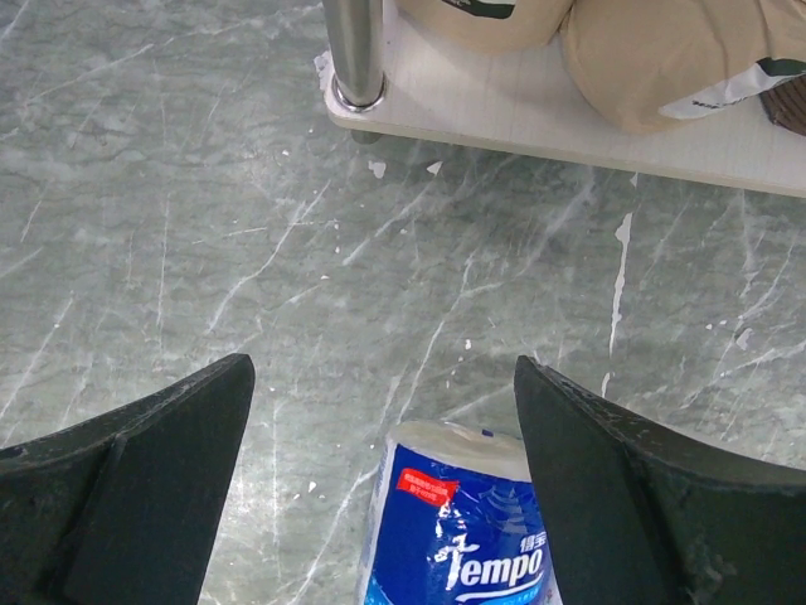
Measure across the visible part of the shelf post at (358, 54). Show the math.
Physical size ~ 2.2 cm
Edge pixels: (331, 55), (380, 54)
Size in pixels = sqrt((380 - 331)**2 + (55 - 54)**2) = 49 px
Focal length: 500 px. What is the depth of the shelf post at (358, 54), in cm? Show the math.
Depth = focal length * physical size / size in pixels = 500 * 2.2 / 49 = 22.4 cm
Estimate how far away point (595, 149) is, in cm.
27.8
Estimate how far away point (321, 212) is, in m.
0.336
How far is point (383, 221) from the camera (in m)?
0.338
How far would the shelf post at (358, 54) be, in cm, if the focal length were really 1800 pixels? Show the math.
Depth = focal length * physical size / size in pixels = 1800 * 2.2 / 49 = 80.8 cm
